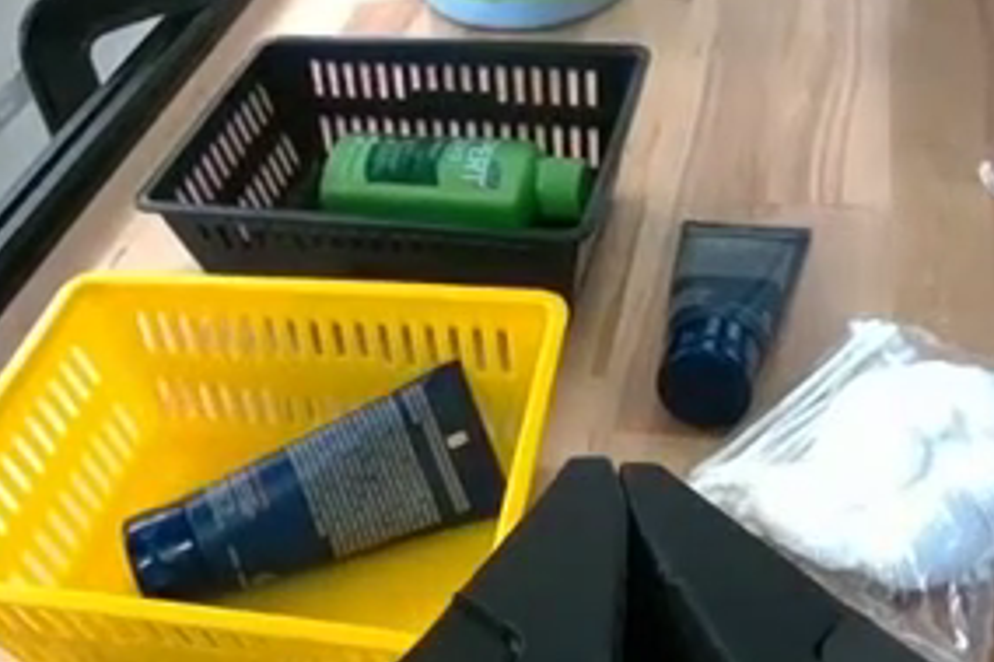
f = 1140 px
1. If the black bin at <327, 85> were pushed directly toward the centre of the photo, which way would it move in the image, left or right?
right
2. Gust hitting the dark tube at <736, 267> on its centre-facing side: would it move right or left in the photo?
right
